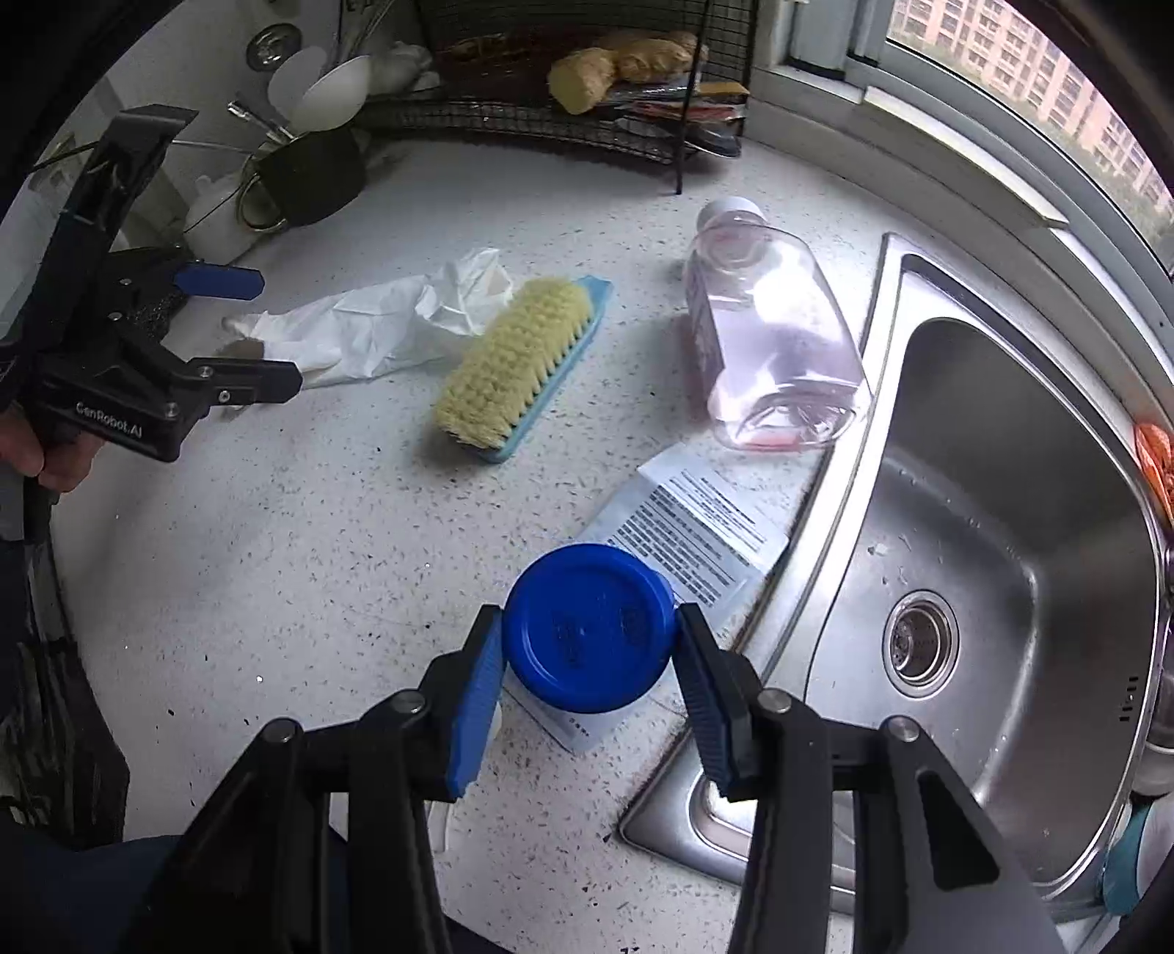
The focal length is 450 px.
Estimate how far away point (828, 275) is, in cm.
22.3
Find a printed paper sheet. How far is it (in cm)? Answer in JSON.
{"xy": [690, 529], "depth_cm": 16.0}
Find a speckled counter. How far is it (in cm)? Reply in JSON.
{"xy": [279, 558], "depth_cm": 17.9}
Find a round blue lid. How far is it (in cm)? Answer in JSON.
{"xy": [589, 628], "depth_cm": 11.0}
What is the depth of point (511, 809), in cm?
14.1
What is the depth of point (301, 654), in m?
0.163
